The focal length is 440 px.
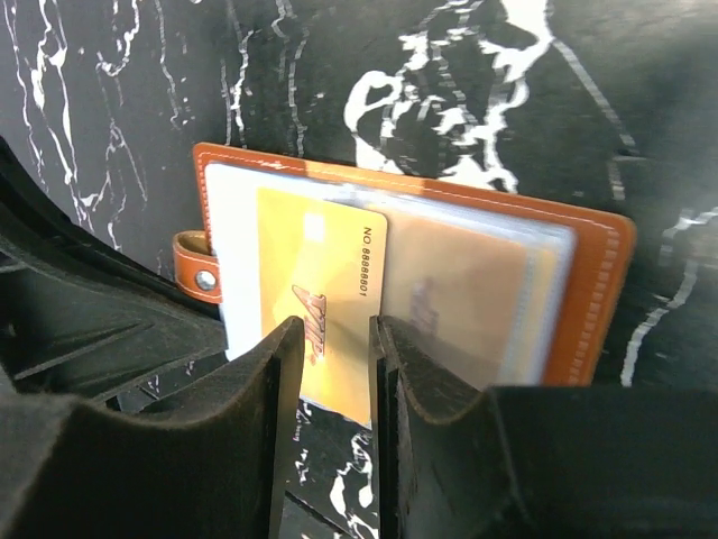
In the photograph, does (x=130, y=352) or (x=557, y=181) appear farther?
(x=130, y=352)

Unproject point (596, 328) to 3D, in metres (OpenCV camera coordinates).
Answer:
(0.063, 0.015, 0.117)

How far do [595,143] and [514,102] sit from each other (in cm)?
2.2

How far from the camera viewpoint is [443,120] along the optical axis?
4.94 inches

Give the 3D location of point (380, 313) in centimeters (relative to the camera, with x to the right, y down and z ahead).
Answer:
(0.7, 1.4, 15.0)

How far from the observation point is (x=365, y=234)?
0.141 metres

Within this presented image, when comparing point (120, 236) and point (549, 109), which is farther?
point (120, 236)

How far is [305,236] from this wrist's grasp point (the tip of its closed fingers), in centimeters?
3.2

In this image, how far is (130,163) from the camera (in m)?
0.217

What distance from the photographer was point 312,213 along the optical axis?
0.150 metres

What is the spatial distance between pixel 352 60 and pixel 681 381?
129 millimetres

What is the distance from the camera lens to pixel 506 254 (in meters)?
0.119

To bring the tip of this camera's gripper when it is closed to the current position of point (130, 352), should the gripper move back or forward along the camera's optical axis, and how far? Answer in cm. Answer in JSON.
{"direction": "forward", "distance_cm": 3.0}

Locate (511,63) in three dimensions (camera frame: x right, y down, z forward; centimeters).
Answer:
(3.8, -5.3, 11.1)

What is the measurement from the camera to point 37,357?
162 millimetres

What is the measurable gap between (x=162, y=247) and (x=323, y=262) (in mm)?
116

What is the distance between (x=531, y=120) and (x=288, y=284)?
0.324 feet

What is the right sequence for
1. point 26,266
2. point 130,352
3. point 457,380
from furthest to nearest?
1. point 130,352
2. point 26,266
3. point 457,380

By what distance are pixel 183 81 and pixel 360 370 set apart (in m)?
0.135

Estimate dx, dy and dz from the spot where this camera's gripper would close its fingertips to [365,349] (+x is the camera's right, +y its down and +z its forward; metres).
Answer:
(0.010, 0.010, 0.009)

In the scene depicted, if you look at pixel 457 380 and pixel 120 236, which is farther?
pixel 120 236

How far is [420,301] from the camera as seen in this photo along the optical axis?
5.47 inches

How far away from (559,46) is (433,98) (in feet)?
0.111

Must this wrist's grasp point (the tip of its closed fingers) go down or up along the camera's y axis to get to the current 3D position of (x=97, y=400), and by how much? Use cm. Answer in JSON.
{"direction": "down", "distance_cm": 3.4}

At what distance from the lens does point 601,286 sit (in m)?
0.112

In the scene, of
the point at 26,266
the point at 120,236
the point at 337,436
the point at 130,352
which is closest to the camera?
the point at 26,266

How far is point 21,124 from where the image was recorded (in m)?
0.267
